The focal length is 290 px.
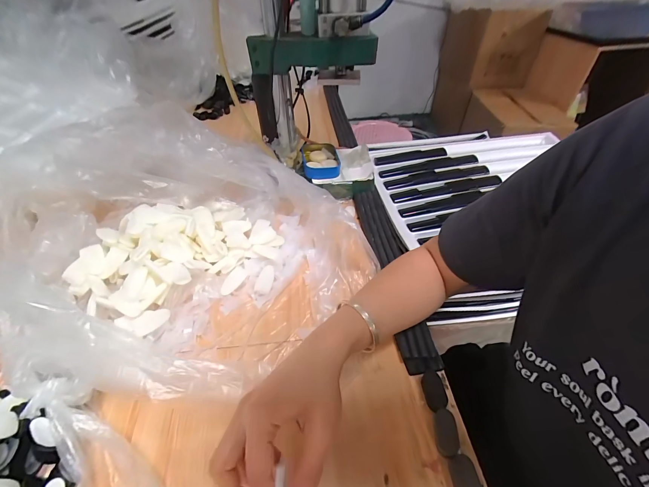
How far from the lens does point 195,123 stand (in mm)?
419

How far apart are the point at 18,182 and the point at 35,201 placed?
3.6 cm

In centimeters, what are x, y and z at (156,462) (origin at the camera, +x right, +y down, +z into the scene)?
(-16.4, 21.3, 28.4)

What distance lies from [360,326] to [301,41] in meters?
0.40

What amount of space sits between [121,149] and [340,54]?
1.205ft

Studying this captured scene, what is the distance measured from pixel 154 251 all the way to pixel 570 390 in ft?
1.53

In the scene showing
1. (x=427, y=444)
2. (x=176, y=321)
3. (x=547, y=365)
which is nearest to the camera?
(x=547, y=365)

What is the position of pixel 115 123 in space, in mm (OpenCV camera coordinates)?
(-318, -183, 443)

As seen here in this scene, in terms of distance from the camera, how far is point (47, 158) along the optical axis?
47.0cm

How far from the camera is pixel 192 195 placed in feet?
1.58

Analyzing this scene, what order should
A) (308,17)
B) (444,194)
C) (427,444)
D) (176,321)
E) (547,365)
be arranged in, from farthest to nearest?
(444,194)
(308,17)
(176,321)
(427,444)
(547,365)

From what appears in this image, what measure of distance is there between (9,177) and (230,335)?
1.432 feet

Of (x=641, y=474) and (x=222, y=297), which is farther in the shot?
(x=222, y=297)

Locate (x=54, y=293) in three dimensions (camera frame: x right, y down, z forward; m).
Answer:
(-0.311, 0.058, 0.336)

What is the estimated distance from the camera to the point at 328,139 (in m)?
0.81

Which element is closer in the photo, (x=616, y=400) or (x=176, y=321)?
(x=616, y=400)

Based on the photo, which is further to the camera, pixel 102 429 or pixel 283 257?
pixel 283 257

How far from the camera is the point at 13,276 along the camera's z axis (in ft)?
1.03

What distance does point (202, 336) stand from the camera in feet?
1.20

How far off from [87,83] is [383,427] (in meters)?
0.84

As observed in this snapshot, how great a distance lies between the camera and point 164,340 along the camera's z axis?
14.17 inches

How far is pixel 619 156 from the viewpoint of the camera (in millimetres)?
190

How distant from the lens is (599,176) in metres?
0.20
